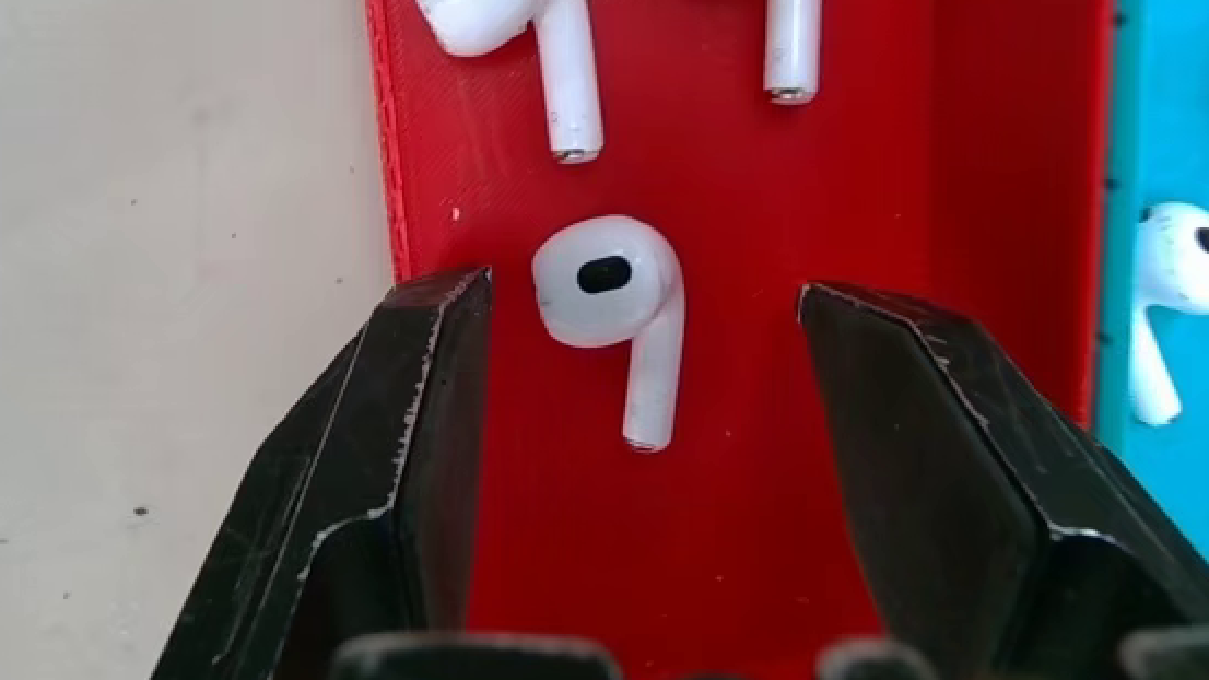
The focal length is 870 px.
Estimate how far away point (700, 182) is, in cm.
12.1
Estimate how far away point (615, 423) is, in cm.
12.1
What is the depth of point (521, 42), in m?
0.116
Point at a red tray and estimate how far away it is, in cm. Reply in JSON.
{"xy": [938, 171], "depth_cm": 12.3}
